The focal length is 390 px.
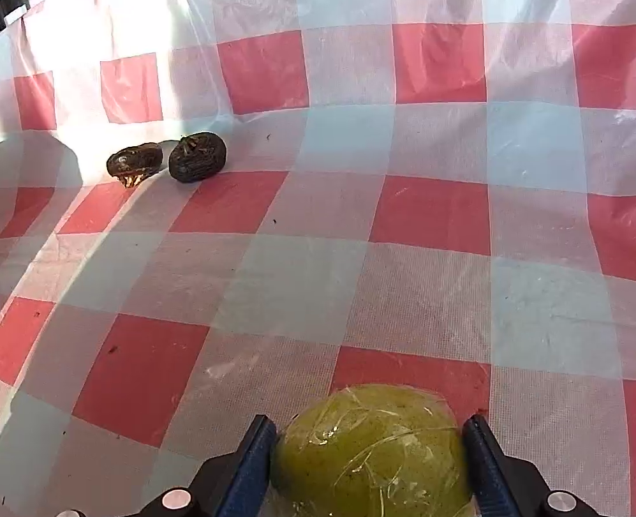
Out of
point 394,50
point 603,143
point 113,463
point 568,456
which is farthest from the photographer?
point 394,50

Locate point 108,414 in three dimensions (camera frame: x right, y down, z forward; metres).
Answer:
(-0.090, 0.060, 0.138)

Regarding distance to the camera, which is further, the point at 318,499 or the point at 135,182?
the point at 135,182

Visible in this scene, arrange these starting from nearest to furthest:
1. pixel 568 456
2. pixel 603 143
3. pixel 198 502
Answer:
pixel 198 502 < pixel 568 456 < pixel 603 143

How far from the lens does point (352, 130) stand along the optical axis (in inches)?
9.33

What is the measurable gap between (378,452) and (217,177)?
0.658 ft

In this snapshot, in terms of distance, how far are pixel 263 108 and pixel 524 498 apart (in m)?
0.261

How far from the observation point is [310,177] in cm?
22.3

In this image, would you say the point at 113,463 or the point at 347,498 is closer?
the point at 347,498

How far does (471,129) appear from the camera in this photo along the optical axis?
209mm

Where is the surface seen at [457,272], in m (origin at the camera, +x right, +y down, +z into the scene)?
(0.059, 0.005, 0.160)

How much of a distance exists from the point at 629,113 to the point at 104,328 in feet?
0.996

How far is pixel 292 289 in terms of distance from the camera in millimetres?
167

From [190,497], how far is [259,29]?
249 mm

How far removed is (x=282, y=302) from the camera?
0.536 ft

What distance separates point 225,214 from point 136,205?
0.250ft

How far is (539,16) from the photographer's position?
0.559 feet

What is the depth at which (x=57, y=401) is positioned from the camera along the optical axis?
0.147 m

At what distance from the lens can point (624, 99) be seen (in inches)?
6.40

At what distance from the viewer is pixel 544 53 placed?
182 mm

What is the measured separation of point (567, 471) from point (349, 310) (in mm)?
102

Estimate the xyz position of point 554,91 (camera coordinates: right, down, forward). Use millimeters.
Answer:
(132, -105, 187)

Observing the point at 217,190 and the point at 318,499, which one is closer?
the point at 318,499
